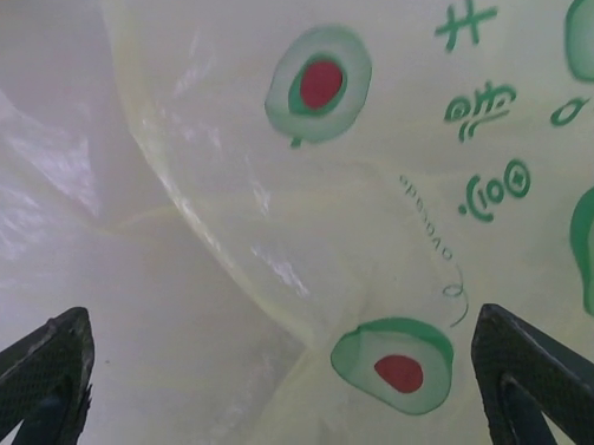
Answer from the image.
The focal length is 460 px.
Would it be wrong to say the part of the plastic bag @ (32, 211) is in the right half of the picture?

yes

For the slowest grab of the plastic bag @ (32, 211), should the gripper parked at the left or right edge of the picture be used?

right

